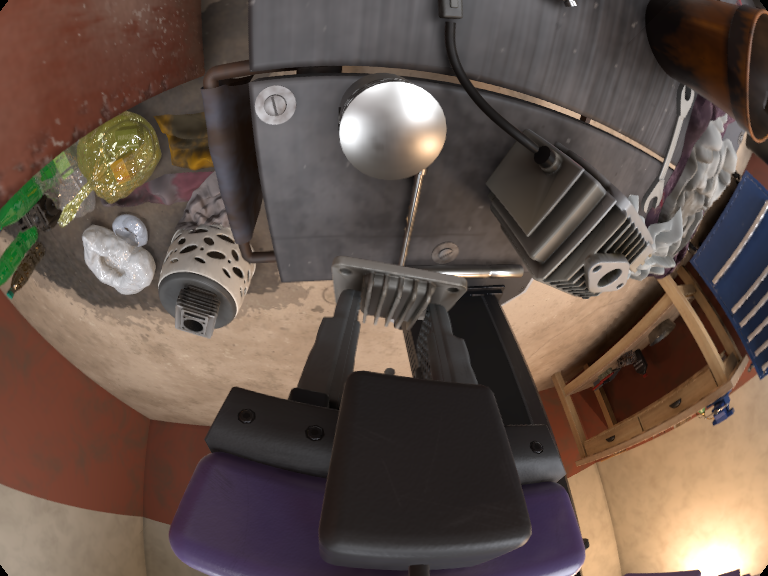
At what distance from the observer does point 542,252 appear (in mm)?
144

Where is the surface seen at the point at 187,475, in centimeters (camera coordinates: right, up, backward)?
(-170.3, -162.5, -167.6)

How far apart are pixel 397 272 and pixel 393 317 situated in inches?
1.88

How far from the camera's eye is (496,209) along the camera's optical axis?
0.18 m

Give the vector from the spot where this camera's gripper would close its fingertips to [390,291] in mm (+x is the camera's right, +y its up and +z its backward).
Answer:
(0, 15, 18)

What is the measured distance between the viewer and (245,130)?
213 mm

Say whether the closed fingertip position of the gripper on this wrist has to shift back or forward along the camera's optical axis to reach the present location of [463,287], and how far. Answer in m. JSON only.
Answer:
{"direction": "back", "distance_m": 0.022}

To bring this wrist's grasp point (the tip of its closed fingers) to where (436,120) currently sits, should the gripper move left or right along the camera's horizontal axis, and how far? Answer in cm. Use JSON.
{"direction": "right", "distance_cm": 2.0}

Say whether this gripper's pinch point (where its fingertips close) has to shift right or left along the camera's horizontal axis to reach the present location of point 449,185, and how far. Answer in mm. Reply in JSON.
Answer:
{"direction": "right", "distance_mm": 42}

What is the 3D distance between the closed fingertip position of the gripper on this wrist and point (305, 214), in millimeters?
93

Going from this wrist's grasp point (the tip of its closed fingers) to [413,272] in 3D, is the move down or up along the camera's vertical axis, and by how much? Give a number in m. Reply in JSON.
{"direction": "up", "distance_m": 0.024}

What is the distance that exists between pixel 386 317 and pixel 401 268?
4.8 centimetres

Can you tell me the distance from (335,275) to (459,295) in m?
0.06

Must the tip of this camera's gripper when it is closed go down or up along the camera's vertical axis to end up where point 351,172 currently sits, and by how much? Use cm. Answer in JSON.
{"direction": "up", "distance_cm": 8.9}

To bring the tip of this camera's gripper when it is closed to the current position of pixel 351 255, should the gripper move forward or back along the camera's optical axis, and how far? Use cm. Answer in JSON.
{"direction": "forward", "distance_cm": 6.4}

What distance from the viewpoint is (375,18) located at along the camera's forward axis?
0.10 meters

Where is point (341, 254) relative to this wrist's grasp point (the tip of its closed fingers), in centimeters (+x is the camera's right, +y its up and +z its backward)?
(-3.7, 4.3, -6.2)

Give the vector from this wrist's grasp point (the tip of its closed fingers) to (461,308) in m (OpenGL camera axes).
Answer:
(0.156, -0.025, -0.415)

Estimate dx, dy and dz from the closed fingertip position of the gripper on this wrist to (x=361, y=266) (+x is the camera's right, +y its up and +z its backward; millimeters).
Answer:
(-14, 27, 26)

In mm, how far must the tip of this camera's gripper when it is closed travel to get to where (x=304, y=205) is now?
95
